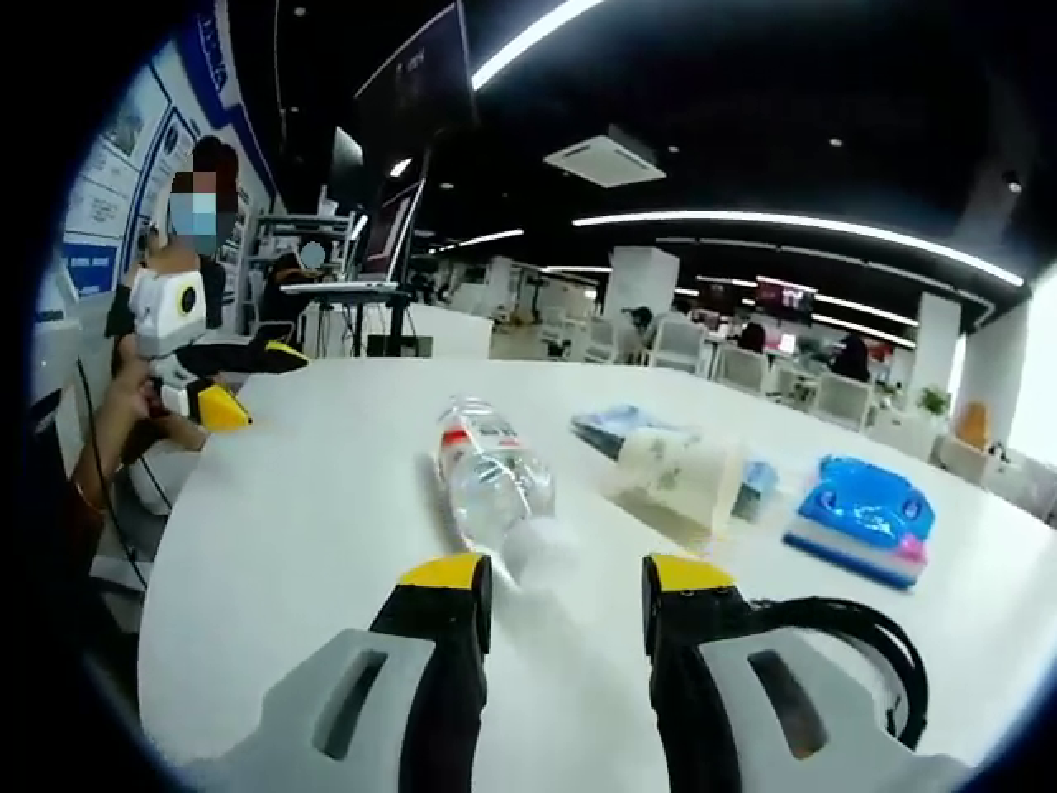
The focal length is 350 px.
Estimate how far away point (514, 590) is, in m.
0.159
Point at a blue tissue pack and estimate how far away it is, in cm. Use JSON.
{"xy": [846, 504], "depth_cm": 19.3}
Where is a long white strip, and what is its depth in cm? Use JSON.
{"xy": [813, 222], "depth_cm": 274.6}
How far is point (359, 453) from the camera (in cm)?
26.1
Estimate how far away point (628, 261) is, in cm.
463.7
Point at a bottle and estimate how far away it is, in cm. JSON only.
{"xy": [497, 483], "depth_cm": 17.3}
